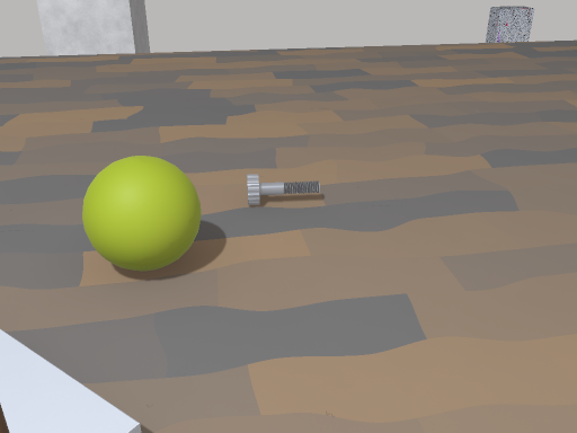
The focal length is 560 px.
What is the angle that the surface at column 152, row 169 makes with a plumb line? 67°
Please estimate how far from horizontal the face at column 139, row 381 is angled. 0°
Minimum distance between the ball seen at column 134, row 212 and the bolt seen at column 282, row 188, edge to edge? 5.1 centimetres
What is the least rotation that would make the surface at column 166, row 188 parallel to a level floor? 48°
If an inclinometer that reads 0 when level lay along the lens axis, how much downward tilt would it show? 27°
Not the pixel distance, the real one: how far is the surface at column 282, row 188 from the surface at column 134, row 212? 11.8 centimetres
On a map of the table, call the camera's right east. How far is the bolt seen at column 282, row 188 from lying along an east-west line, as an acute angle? 5°
